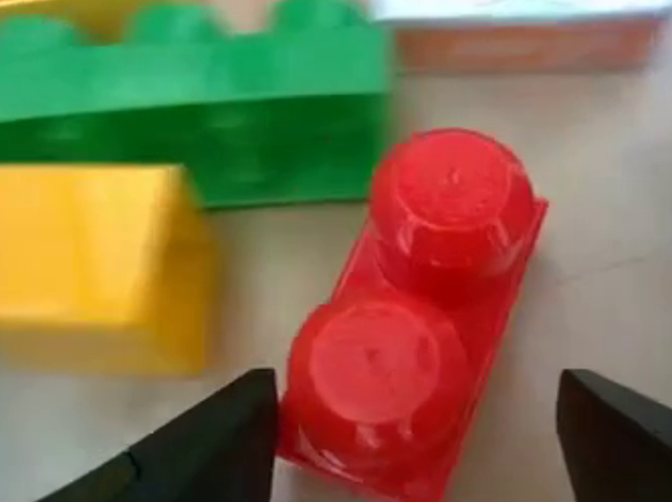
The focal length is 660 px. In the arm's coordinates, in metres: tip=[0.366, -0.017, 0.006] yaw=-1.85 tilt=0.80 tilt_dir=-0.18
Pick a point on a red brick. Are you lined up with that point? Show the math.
Red brick: pixel (414, 319)
Spot straight below the gripper: (427, 400)
Offset right in the image ≈ -0.001 m
Offset up in the image ≈ 0.007 m
Image right, in the arm's axes = (cos(yaw), sin(yaw)) = (cos(-1.85), sin(-1.85)) = (-0.276, -0.961)
Image up, in the arm's axes = (-sin(yaw), cos(yaw)) = (0.961, -0.276)
Move = offset right · image right + offset up · image up = -0.001 · (-0.276, -0.961) + 0.007 · (0.961, -0.276) = (0.007, -0.001) m
New position = tip + move = (0.366, -0.017) + (0.007, -0.001) = (0.373, -0.018) m
Length of the move = √(0.007² + (-0.001)²) = 0.007 m
Lined up (within 0.02 m)? 0.007 < 0.02, so yes
